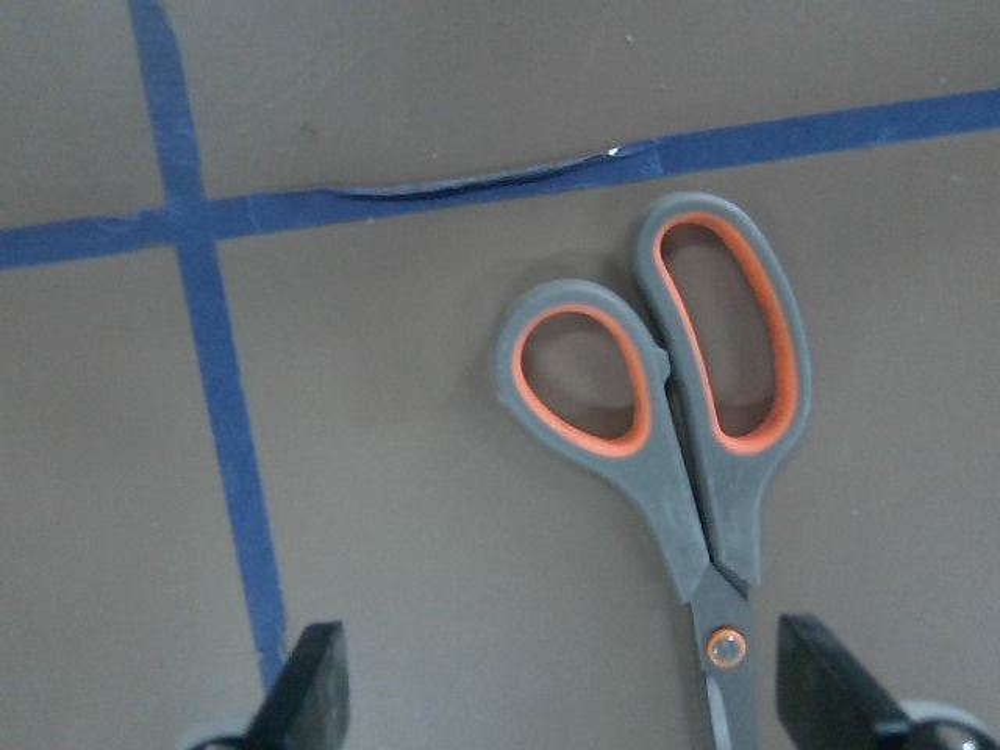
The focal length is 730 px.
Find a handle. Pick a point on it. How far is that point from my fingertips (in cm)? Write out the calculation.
Where the fingertips would meet: at (557, 638), depth ≈ 16.0 cm
Handle: at (735, 464), depth ≈ 18.9 cm
Ahead = object depth - fingertip depth = 18.9 - 16.0 = 2.9 cm
Right of the fingertips ≈ 4.9 cm
Down from the fingertips ≈ -3.5 cm
Distance = √(ahead² + right² + down²) = √(2.9² + 4.9² + (-3.5)²) = 6.7 cm
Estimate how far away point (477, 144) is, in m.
0.181
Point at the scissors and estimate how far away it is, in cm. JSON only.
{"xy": [696, 477], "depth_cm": 19.1}
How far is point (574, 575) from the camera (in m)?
0.200
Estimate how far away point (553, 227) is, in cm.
18.6
